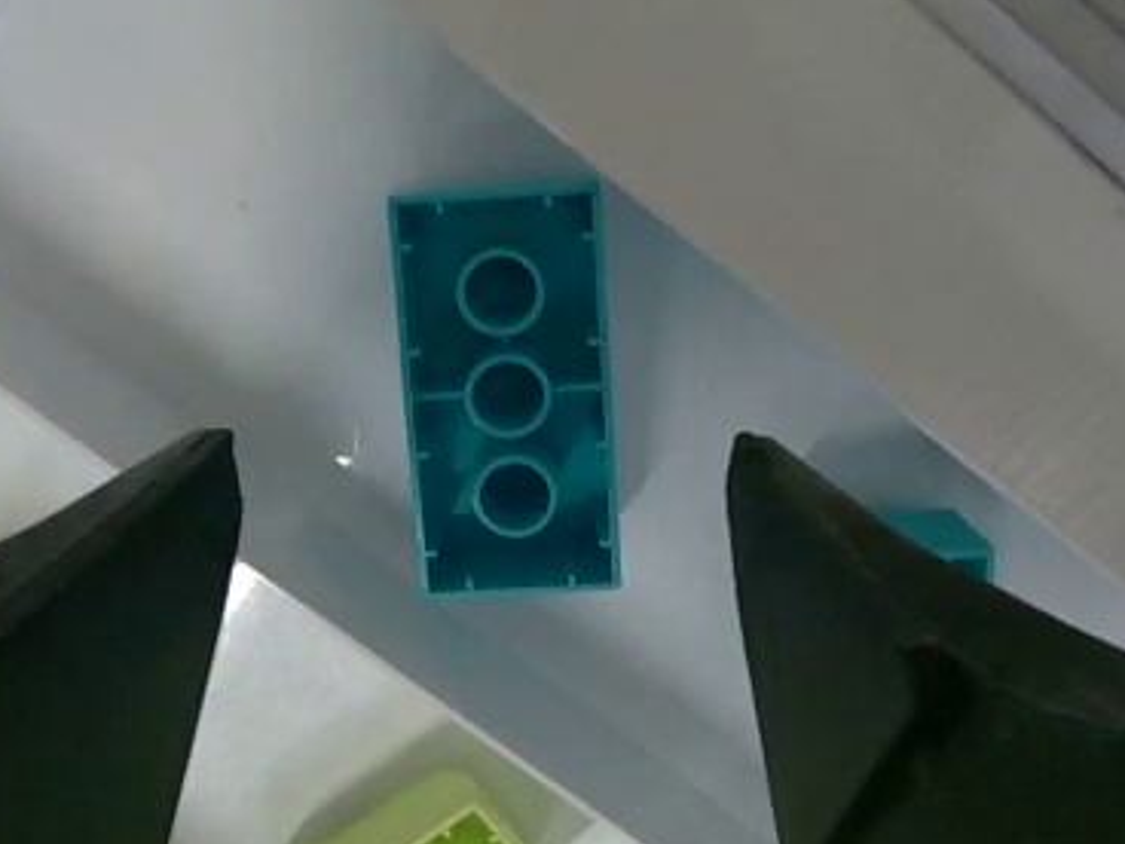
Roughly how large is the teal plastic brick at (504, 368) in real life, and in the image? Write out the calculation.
Actual size: about 6.2 cm
Edge pixels: (494, 193), (517, 589)
Size in the image = sqrt((517 - 494)^2 + (589 - 193)^2) = 397 px
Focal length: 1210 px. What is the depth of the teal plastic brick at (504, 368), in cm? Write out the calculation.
Distance = focal length * actual size / size in the image = 1210 * 6.2 / 397 = 18.9 cm
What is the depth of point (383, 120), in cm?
19.6
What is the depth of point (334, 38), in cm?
19.4
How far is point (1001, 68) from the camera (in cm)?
20.0
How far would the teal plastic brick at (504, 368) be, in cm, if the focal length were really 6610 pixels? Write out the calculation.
Distance = focal length * actual size / size in the image = 6610 * 6.2 / 397 = 103.2 cm
